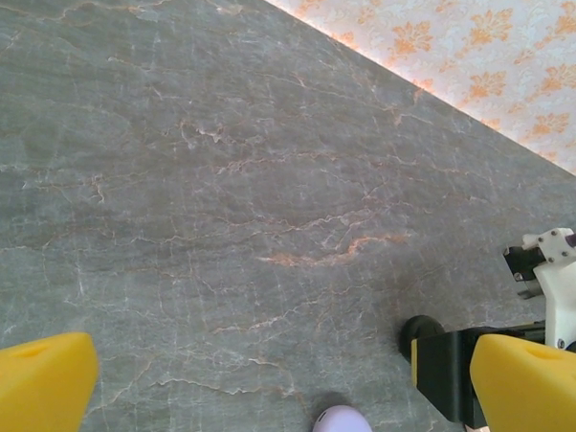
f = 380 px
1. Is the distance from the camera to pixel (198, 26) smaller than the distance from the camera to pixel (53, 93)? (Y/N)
N
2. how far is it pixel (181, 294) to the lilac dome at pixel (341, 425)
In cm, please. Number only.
14.8
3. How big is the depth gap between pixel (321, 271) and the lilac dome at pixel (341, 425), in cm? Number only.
6.4
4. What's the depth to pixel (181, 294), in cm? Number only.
27.0
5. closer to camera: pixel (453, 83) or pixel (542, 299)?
pixel (542, 299)
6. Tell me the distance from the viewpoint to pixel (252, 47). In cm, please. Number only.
40.1
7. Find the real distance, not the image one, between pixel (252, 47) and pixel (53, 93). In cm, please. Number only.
20.5
